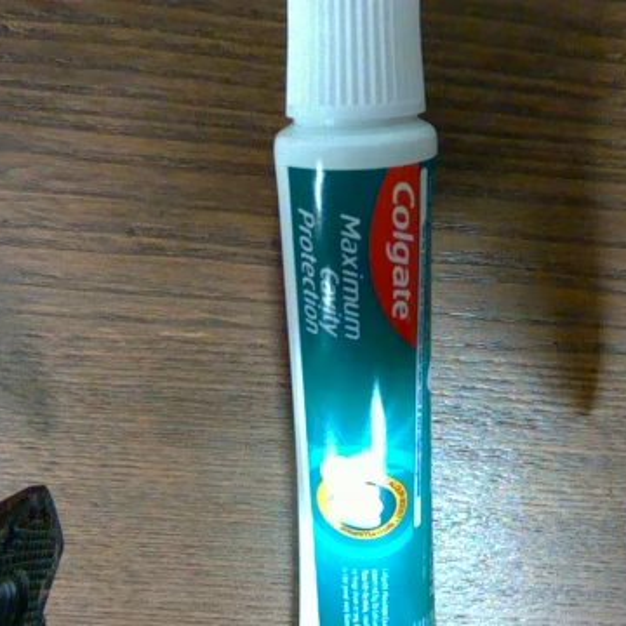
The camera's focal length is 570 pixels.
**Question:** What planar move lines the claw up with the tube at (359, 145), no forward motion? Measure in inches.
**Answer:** 0.2 inches right, then 2.4 inches up

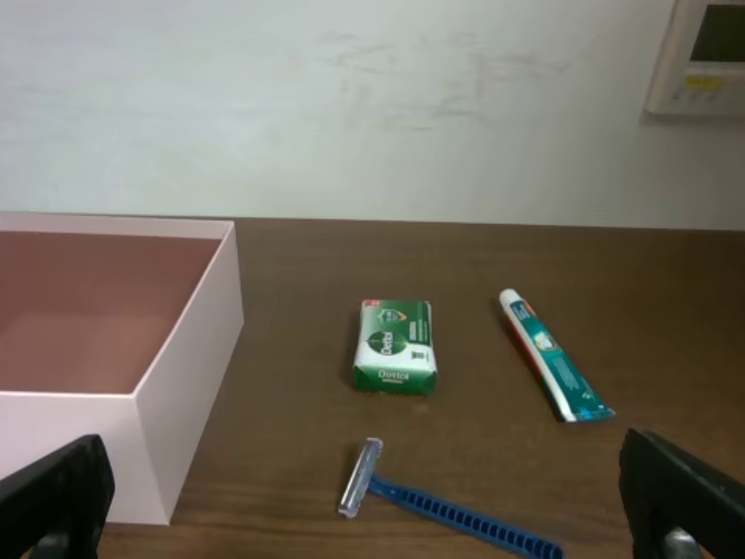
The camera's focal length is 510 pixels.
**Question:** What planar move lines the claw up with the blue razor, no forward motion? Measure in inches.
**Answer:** 1.6 inches right, then 6.1 inches down

